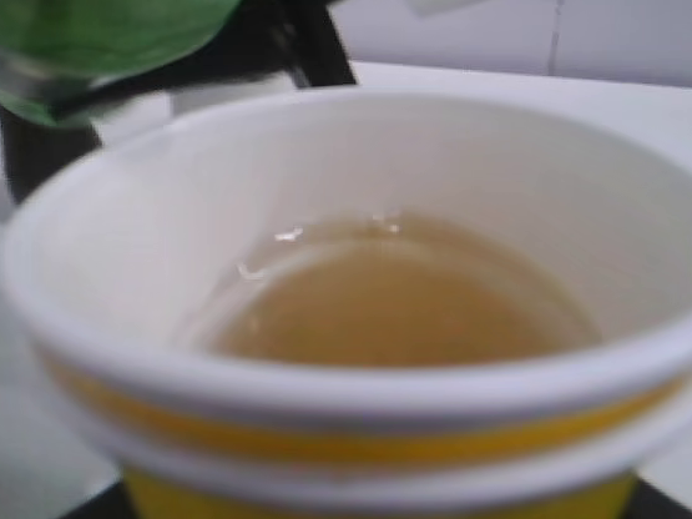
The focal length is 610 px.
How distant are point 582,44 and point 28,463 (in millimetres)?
692

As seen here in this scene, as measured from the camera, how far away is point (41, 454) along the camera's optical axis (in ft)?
0.759

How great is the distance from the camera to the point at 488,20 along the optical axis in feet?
2.348

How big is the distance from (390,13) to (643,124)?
1.103 feet

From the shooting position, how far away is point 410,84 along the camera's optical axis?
606mm

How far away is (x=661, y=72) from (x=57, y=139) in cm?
61.5

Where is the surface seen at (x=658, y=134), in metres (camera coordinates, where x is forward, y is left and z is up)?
(0.483, -0.249, 0.100)

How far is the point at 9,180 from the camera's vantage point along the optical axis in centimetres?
36.9

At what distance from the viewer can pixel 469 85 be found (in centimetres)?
59.9

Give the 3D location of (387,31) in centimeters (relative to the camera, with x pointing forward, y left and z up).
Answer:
(72.0, -4.9, 26.9)

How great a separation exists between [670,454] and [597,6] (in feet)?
1.969

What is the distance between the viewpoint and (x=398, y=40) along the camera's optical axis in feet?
2.375

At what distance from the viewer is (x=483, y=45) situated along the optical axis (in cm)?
72.2

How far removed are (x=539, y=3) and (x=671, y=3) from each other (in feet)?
0.458

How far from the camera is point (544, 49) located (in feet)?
2.343

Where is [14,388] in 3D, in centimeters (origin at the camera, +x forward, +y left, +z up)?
(26.1, 13.7, -5.3)

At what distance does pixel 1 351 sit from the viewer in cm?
28.1
